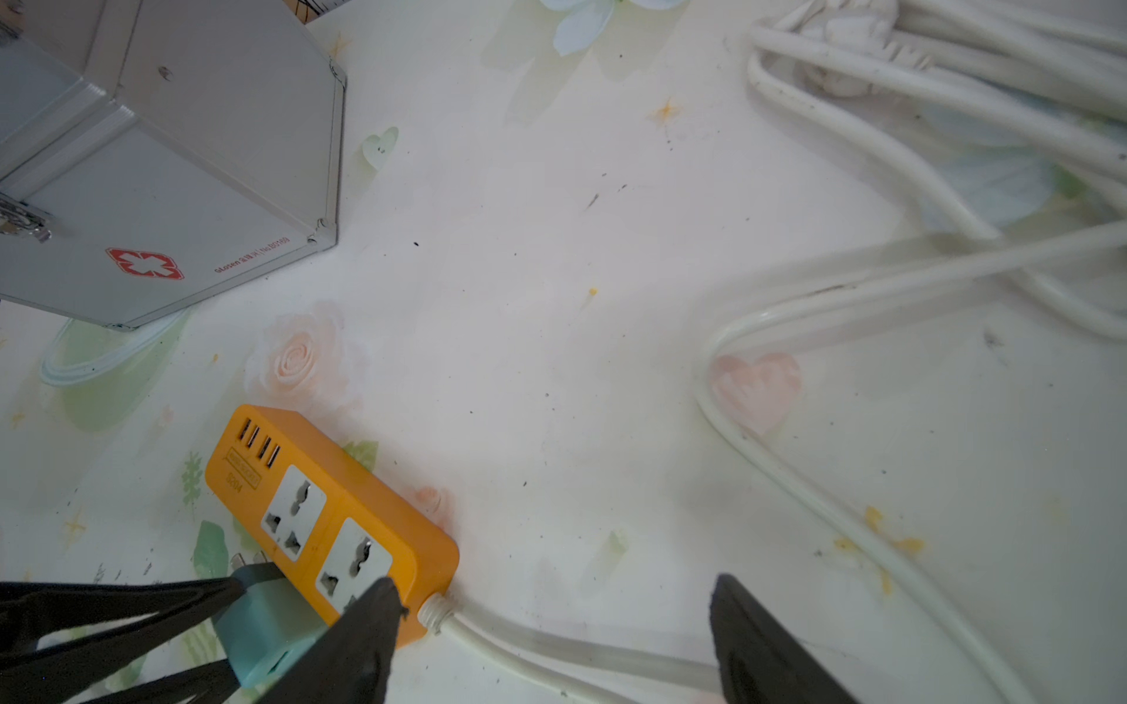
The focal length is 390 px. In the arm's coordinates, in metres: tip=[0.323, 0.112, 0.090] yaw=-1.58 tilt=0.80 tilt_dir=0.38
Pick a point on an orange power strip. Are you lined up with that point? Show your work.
Orange power strip: pixel (342, 534)
Where the gripper would land if lowered straight down: (626, 543)
Error right in the picture ≈ -0.130 m
Error up in the picture ≈ 0.001 m
Picture right, in the arm's axes = (cos(yaw), sin(yaw)) = (cos(-1.58), sin(-1.58)) = (-0.009, -1.000)
Picture up, in the arm's axes = (-sin(yaw), cos(yaw)) = (1.000, -0.009)
Move = error right · picture right + error up · picture up = -0.130 · (-0.009, -1.000) + 0.001 · (1.000, -0.009) = (0.002, 0.130) m
Target = tip + move = (0.323, 0.112) + (0.002, 0.130) = (0.325, 0.242) m
Length of the move = √(0.002² + 0.130²) = 0.130 m
Lined up (within 0.02 m)? 0.130 ≥ 0.02, so no
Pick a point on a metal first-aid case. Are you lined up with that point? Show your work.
Metal first-aid case: pixel (174, 106)
Where the gripper would land if lowered straight down: (626, 543)
Error right in the picture ≈ -0.206 m
Error up in the picture ≈ 0.198 m
Picture right, in the arm's axes = (cos(yaw), sin(yaw)) = (cos(-1.58), sin(-1.58)) = (-0.009, -1.000)
Picture up, in the arm's axes = (-sin(yaw), cos(yaw)) = (1.000, -0.009)
Move = error right · picture right + error up · picture up = -0.206 · (-0.009, -1.000) + 0.198 · (1.000, -0.009) = (0.200, 0.204) m
Target = tip + move = (0.323, 0.112) + (0.200, 0.204) = (0.523, 0.316) m
Length of the move = √(0.200² + 0.204²) = 0.286 m
Lined up (within 0.02 m)? 0.286 ≥ 0.02, so no
